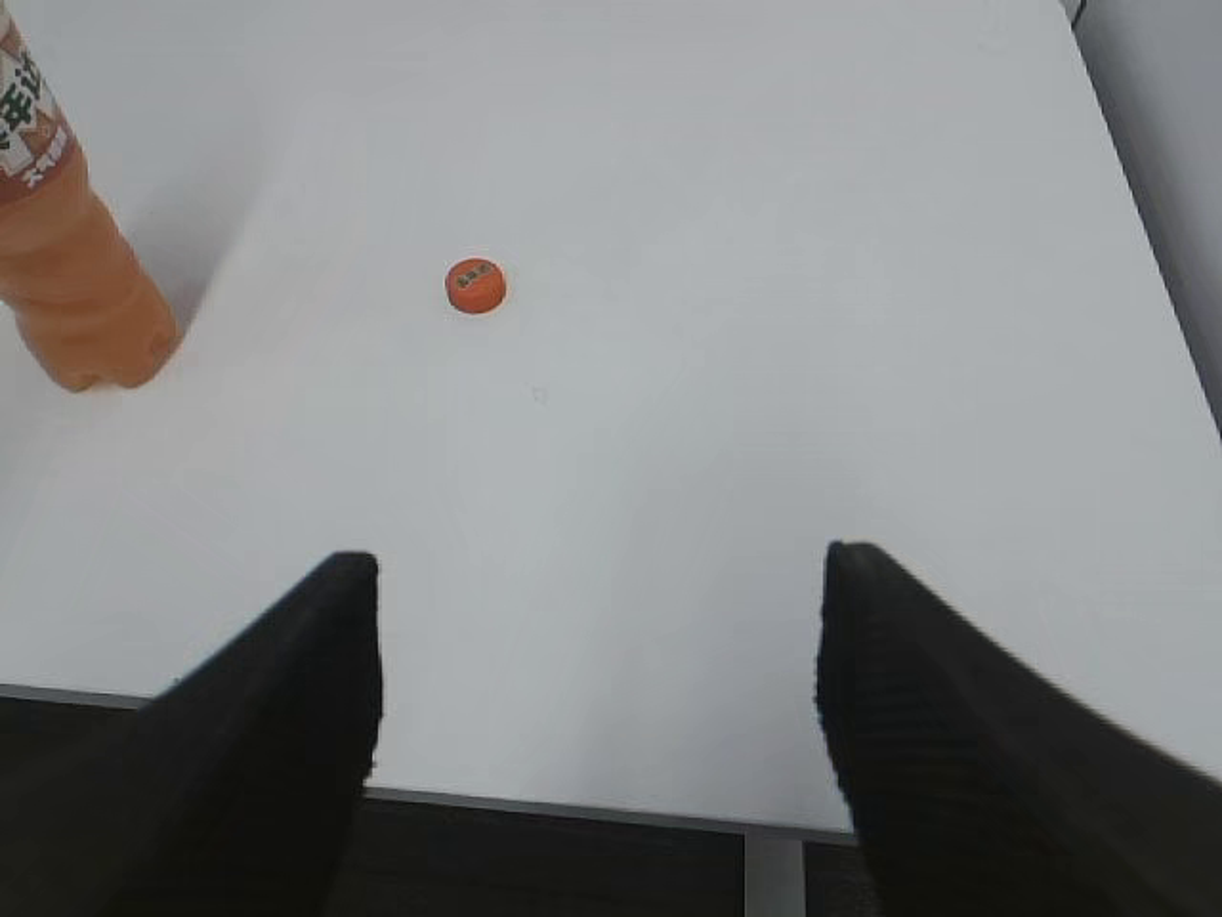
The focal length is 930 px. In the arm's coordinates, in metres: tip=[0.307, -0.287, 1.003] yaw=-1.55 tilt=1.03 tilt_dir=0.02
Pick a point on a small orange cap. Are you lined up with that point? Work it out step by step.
Small orange cap: pixel (472, 281)
Where the gripper would land if lowered straight down: (588, 901)
Offset right in the picture ≈ -0.057 m
Offset up in the picture ≈ 0.274 m
Picture right, in the arm's axes = (cos(yaw), sin(yaw)) = (cos(-1.55), sin(-1.55)) = (0.021, -1.000)
Picture up, in the arm's axes = (-sin(yaw), cos(yaw)) = (1.000, 0.021)
Move = offset right * picture right + offset up * picture up = -0.057 * (0.021, -1.000) + 0.274 * (1.000, 0.021) = (0.273, 0.063) m
New position = tip + move = (0.307, -0.287) + (0.273, 0.063) = (0.580, -0.224) m
Distance to move = sqrt(0.273^2 + 0.063^2) = 0.280 m
Lined up (within 0.02 m)? 0.280 >= 0.02, so no
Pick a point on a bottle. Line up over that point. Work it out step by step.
Bottle: pixel (96, 319)
Where the gripper would land if lowered straight down: (588, 901)
Offset right in the picture ≈ -0.213 m
Offset up in the picture ≈ 0.225 m
Picture right, in the arm's axes = (cos(yaw), sin(yaw)) = (cos(-1.55), sin(-1.55)) = (0.021, -1.000)
Picture up, in the arm's axes = (-sin(yaw), cos(yaw)) = (1.000, 0.021)
Move = offset right * picture right + offset up * picture up = -0.213 * (0.021, -1.000) + 0.225 * (1.000, 0.021) = (0.221, 0.218) m
New position = tip + move = (0.307, -0.287) + (0.221, 0.218) = (0.528, -0.069) m
Distance to move = sqrt(0.221^2 + 0.218^2) = 0.310 m
Lined up already (within 0.02 m)? 0.310 >= 0.02, so no
